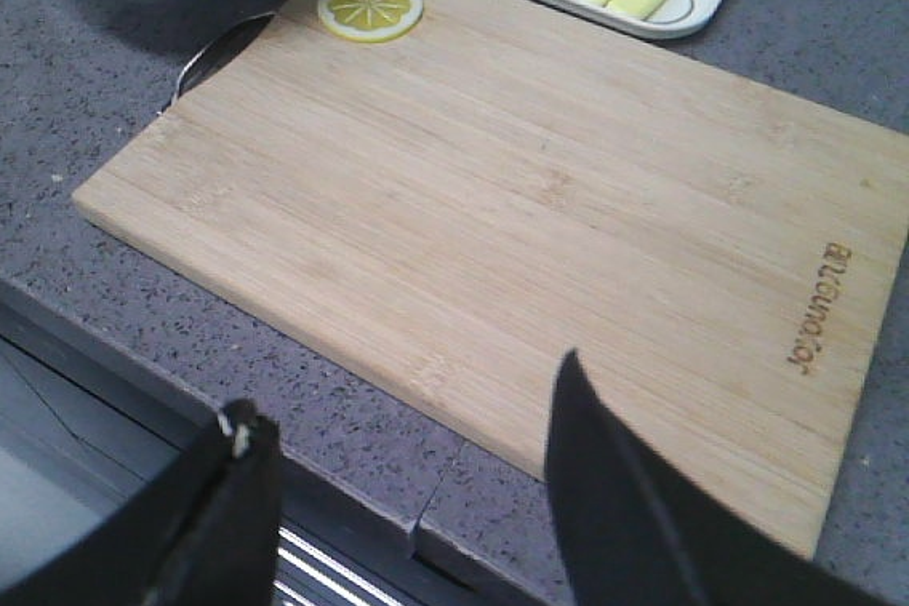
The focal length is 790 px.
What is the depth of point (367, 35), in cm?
41.9
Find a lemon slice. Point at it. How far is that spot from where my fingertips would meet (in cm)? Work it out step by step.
Where the fingertips would meet: pixel (412, 451), depth ≈ 11.7 cm
Lemon slice: pixel (370, 5), depth ≈ 43.3 cm
Forward = object depth - fingertip depth = 43.3 - 11.7 = 31.6 cm
Right of the fingertips ≈ -1.5 cm
Down from the fingertips ≈ -15.8 cm
Straight-line distance = √(forward² + right² + down²) = √(31.6² + (-1.5)² + (-15.8)²) = 35.4 cm
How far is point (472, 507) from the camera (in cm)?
29.3
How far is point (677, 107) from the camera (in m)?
0.392
